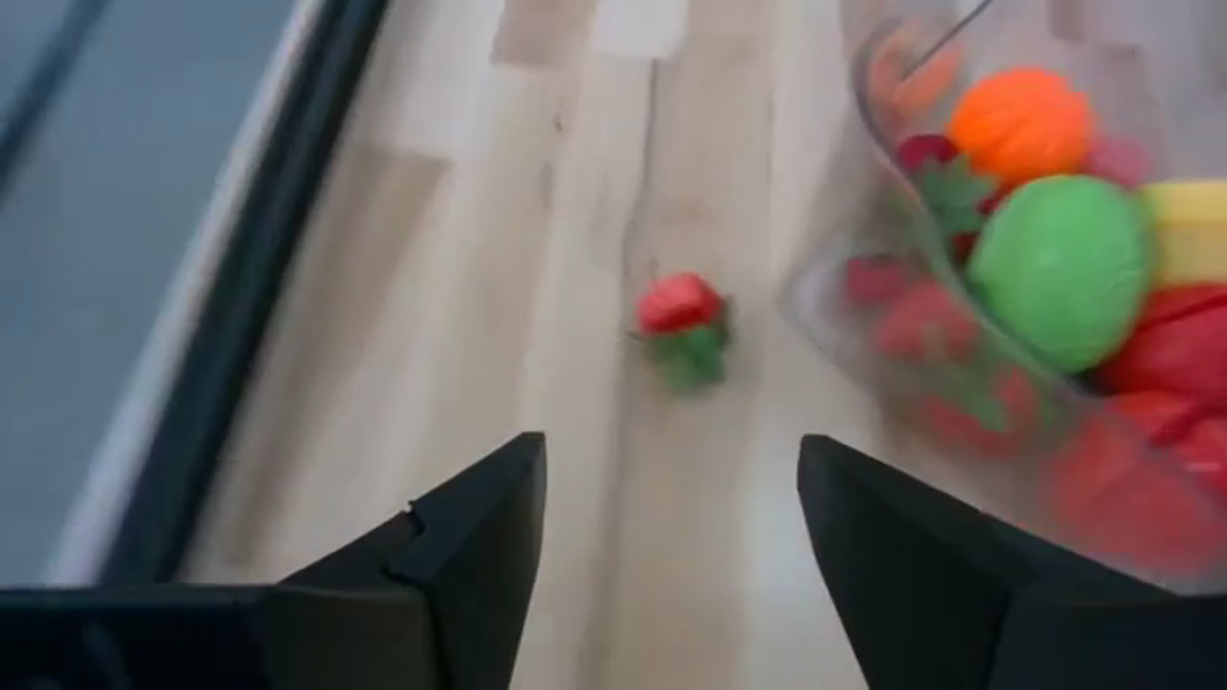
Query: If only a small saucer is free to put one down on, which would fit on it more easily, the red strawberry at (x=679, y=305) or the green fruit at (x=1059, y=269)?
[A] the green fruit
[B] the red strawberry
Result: B
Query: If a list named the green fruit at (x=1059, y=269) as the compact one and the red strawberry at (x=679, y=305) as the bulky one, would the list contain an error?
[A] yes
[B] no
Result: A
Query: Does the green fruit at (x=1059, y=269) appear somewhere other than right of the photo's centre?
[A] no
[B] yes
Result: A
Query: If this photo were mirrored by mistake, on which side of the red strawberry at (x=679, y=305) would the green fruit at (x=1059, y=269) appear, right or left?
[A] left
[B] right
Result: A
